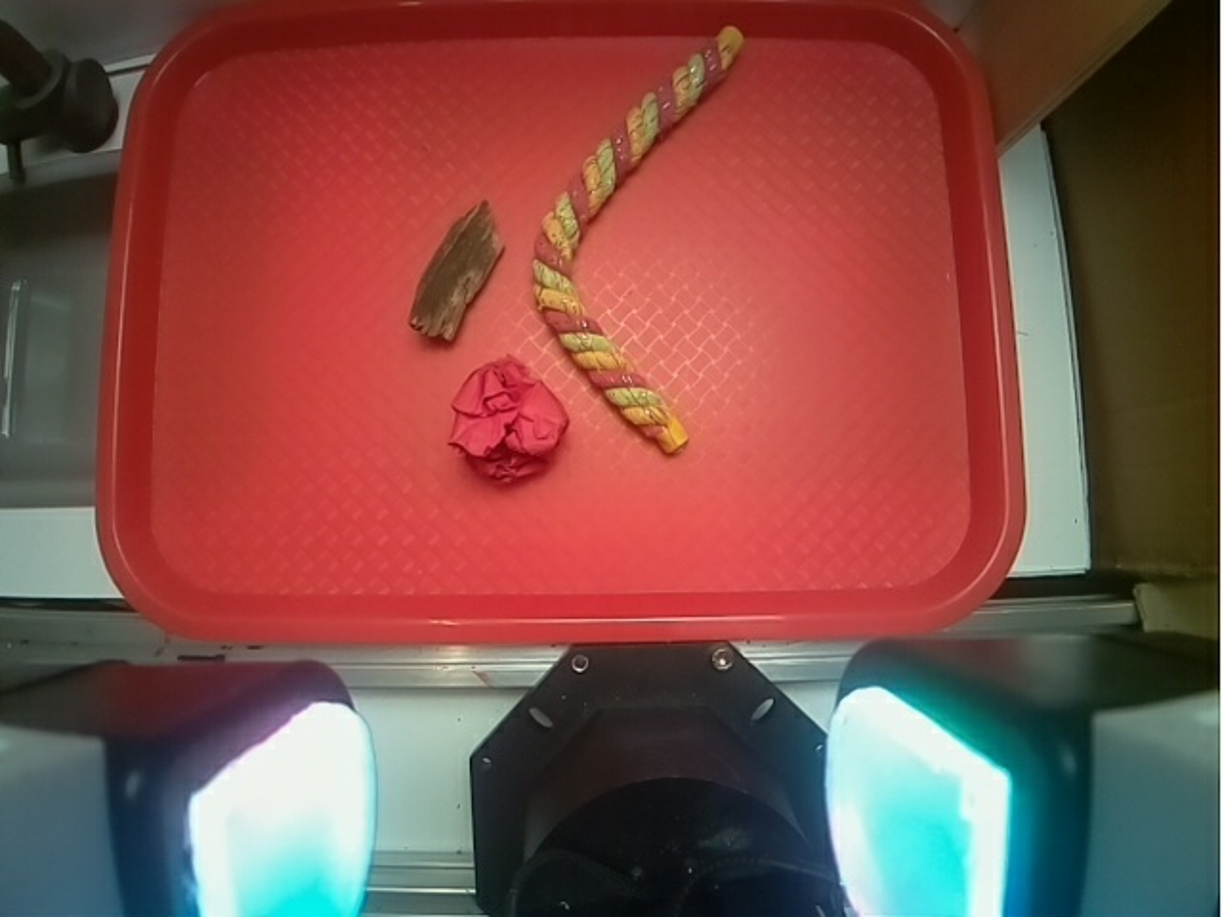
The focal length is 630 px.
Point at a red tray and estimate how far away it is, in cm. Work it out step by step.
Pixel: (575, 608)
Edge pixels: (107, 321), (1011, 321)
Size in the image = 1011 - 107 = 904 px
True size ~ 40.8 cm
Depth = focal length * true size / size in the image = 630 * 40.8 / 904 = 28.4 cm
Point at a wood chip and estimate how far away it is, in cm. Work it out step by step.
Pixel: (461, 274)
Edge pixels: (422, 336), (492, 210)
Size in the image = sqrt((492 - 422)**2 + (336 - 210)**2) = 144 px
True size ~ 6.5 cm
Depth = focal length * true size / size in the image = 630 * 6.5 / 144 = 28.4 cm
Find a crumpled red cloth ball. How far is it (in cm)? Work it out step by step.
Pixel: (510, 423)
Edge pixels: (467, 462), (544, 385)
Size in the image = sqrt((544 - 467)**2 + (462 - 385)**2) = 109 px
True size ~ 4.3 cm
Depth = focal length * true size / size in the image = 630 * 4.3 / 109 = 24.9 cm
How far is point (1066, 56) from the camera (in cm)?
23.8
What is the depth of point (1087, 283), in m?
0.28
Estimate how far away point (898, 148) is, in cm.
29.1
